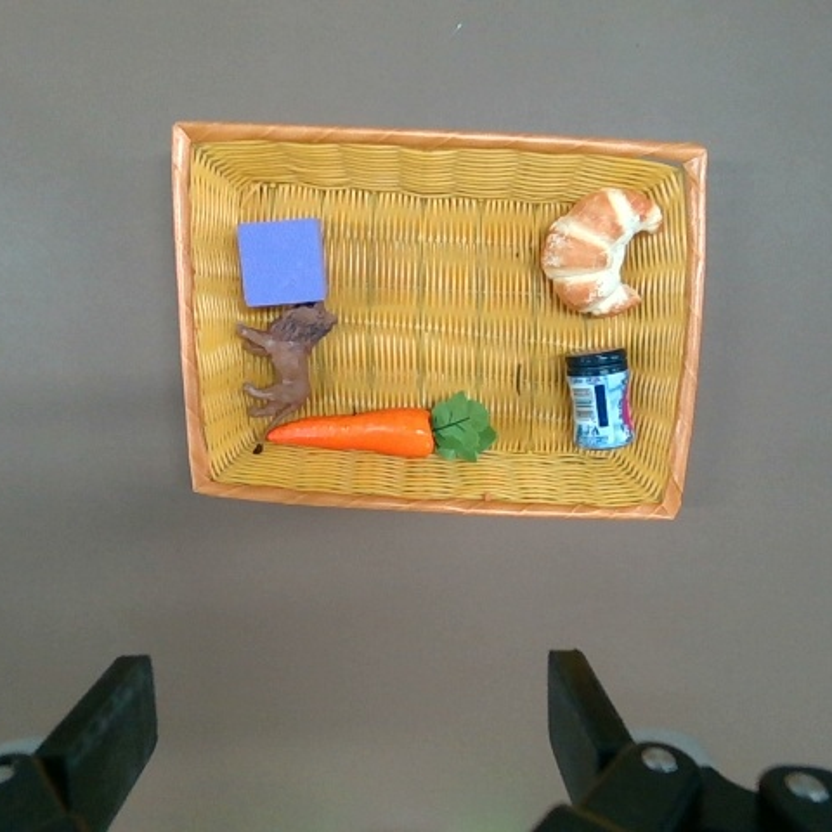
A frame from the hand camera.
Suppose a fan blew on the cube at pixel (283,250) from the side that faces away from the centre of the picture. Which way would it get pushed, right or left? right
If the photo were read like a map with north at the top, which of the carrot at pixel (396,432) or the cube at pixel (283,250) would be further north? the cube
